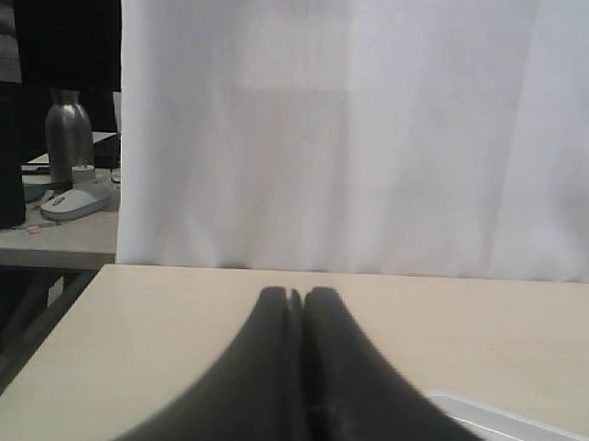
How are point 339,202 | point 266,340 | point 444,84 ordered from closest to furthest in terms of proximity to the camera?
1. point 266,340
2. point 444,84
3. point 339,202

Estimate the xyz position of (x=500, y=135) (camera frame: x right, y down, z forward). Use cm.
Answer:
(22.0, -9.1, 63.6)

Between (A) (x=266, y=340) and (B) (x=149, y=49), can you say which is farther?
(B) (x=149, y=49)

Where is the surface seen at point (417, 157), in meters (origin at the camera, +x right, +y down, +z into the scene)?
(0.135, -0.069, 0.652)

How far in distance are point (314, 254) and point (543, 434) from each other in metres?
0.328

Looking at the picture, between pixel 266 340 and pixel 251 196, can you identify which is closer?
pixel 266 340

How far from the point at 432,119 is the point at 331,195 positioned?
5.45 inches

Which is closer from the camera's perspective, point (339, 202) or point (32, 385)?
point (32, 385)

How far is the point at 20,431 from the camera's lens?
455mm

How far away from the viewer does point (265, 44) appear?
62.0 centimetres

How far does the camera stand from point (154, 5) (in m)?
0.614

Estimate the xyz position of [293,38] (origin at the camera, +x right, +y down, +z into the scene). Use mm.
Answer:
(-1, -189, 616)

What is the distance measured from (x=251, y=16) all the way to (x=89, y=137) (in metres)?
0.585

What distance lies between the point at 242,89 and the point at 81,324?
28.8 centimetres

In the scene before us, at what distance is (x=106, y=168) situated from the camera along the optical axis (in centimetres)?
115.1

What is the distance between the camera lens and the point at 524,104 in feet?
2.043

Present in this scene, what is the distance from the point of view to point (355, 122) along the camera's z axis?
642 mm

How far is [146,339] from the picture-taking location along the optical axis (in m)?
0.575

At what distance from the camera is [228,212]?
69.5cm

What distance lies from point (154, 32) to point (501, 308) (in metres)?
0.468

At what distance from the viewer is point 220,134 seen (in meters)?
0.659

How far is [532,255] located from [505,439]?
0.300m

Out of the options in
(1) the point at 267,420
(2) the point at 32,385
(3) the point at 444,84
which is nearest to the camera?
(1) the point at 267,420
